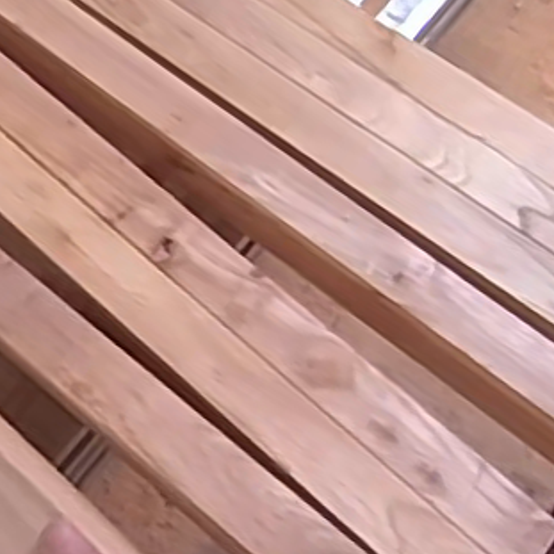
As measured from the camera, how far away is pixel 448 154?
64.2 cm

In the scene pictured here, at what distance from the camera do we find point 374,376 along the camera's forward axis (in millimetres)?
582

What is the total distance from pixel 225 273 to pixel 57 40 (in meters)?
0.21

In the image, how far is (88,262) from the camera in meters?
0.60

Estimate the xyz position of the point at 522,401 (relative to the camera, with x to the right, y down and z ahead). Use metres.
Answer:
(0.142, 0.071, 0.592)

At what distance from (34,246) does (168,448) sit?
148mm

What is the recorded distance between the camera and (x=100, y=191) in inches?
24.51

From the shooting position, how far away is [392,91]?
66.0 centimetres

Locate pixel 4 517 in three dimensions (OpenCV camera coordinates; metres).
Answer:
(-0.149, 0.130, 0.559)

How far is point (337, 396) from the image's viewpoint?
1.899ft

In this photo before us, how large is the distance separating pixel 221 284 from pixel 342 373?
0.293 ft

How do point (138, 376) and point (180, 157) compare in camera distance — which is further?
point (180, 157)

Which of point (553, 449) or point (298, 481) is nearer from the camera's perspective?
point (298, 481)

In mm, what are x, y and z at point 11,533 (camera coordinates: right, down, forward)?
(-144, 138, 557)

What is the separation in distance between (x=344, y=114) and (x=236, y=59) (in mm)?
83

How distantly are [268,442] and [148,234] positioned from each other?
0.15m

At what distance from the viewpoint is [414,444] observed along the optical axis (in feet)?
1.87

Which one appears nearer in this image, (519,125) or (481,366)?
(481,366)

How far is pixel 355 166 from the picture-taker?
639 millimetres

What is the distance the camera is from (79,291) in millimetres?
595

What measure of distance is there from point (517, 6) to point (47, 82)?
4.401ft
